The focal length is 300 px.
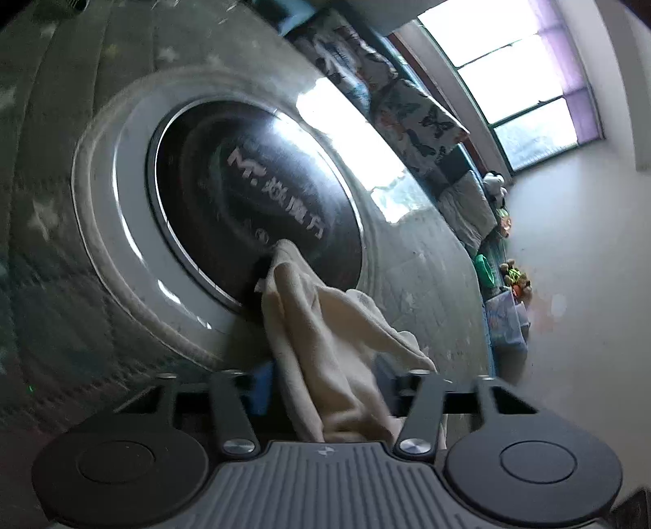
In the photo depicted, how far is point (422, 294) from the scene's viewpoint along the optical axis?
16.23 inches

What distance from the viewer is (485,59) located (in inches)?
72.62

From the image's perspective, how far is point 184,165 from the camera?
0.602 feet

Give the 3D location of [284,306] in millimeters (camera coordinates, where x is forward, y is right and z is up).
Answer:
(169, -24, -12)

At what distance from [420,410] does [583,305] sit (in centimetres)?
250.3

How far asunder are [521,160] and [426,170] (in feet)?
5.431

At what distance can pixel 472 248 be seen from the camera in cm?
218.2

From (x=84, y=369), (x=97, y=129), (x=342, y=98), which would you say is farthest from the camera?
(x=342, y=98)

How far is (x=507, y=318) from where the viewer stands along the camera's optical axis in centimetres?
188.6

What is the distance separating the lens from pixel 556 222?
213.6 cm

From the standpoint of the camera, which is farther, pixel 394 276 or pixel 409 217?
pixel 409 217

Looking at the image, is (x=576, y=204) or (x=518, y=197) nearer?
(x=576, y=204)

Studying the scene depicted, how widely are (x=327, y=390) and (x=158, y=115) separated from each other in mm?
222

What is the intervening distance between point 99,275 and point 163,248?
4.5 cm

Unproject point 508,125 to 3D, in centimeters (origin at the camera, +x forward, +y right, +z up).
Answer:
(231.0, 182.6, 161.1)

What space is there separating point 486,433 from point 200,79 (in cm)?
31.5

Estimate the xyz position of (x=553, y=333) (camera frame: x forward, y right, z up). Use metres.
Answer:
(1.786, 1.704, -0.361)

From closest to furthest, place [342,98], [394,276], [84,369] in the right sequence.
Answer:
1. [84,369]
2. [394,276]
3. [342,98]

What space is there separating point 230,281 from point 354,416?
0.112 m

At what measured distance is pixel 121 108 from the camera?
147 millimetres

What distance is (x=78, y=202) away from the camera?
11.7 centimetres

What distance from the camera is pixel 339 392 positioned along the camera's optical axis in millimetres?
152

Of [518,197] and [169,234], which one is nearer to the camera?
[169,234]
